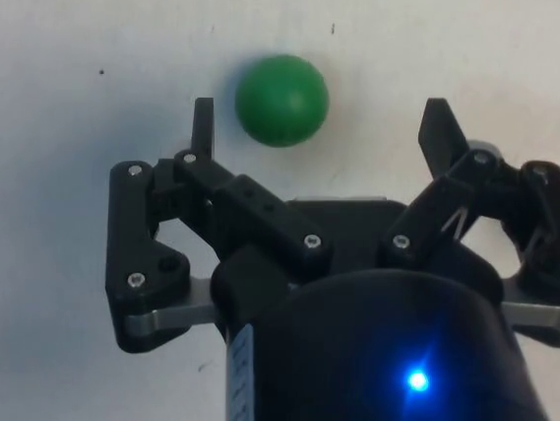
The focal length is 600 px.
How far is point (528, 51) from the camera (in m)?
0.303
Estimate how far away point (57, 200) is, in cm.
33.1
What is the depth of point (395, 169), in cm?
33.8
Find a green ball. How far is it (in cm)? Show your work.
Position in the image: (281, 100)
Edge pixels: (234, 101), (329, 101)
Apparent span = 329 − 234 = 95 px
Actual span ≈ 4.4 cm
Depth = focal length × actual span ÷ apparent span = 600 × 4.4 ÷ 95 = 27.8 cm
